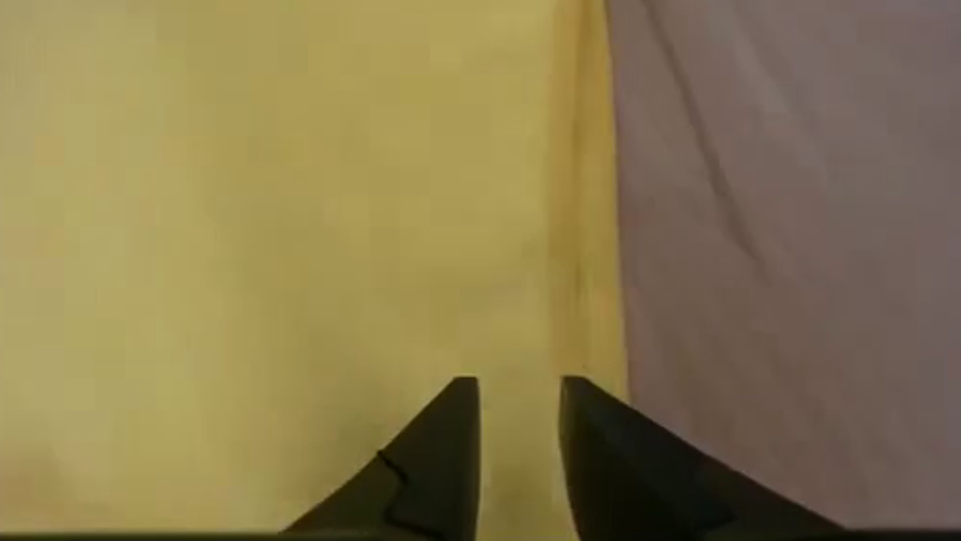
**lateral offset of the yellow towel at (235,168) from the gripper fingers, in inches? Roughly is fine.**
left: 3

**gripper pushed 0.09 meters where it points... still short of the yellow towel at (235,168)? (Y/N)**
N

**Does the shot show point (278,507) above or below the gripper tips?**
below

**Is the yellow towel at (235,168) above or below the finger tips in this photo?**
above

